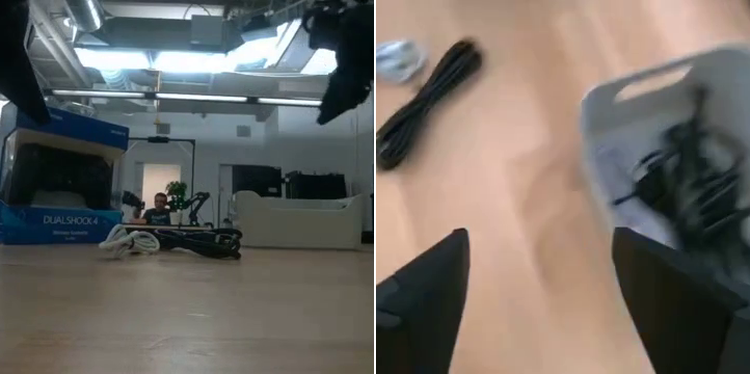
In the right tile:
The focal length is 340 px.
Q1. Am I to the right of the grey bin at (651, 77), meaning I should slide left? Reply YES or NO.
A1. NO

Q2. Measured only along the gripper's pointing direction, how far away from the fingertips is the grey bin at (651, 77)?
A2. 15 cm

